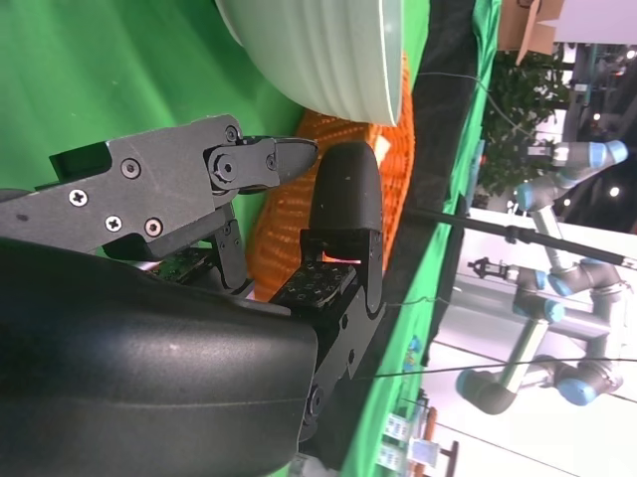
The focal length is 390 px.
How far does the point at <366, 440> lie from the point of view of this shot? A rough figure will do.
~0.8 meters
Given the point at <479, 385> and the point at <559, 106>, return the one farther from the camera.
the point at <559, 106>
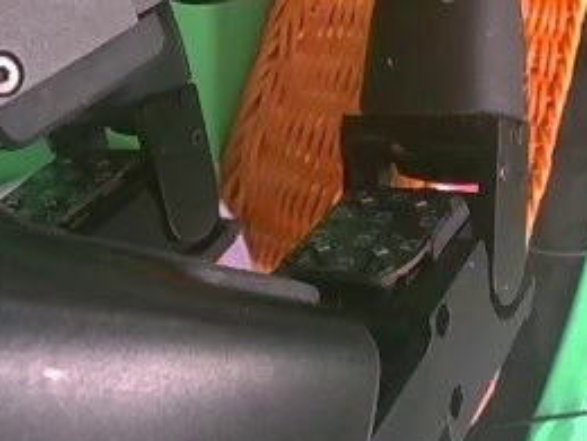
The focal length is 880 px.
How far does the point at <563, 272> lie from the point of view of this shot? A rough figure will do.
~0.9 meters
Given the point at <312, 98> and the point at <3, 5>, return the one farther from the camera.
the point at <312, 98>
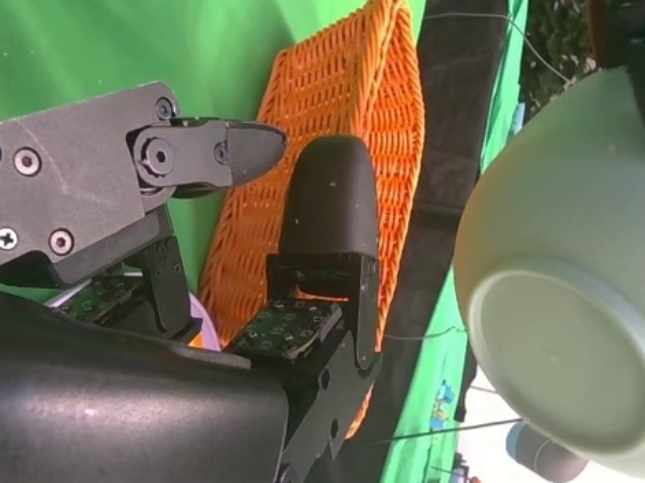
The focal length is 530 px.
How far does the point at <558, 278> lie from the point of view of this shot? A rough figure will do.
~0.2 meters
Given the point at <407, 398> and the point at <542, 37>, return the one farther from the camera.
the point at <542, 37>
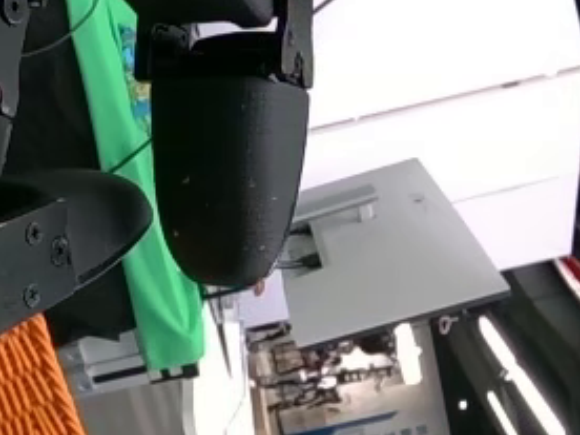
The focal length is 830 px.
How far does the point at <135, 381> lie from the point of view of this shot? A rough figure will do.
~1.1 meters
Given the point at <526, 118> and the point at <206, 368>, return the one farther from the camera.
the point at <526, 118>
